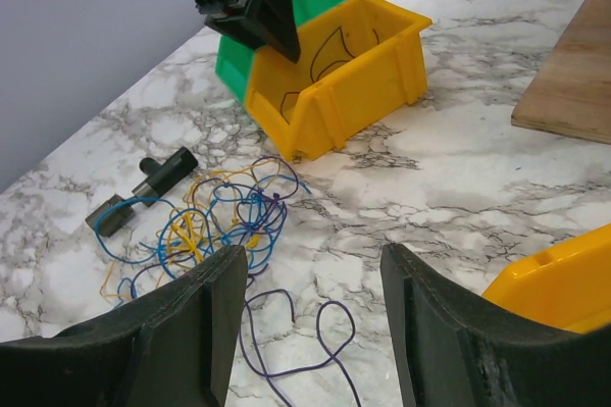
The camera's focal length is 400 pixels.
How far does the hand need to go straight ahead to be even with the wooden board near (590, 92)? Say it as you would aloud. Twenty-one centimetres
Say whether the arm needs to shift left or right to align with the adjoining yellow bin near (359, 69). Right
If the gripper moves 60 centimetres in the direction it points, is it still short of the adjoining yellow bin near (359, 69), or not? No
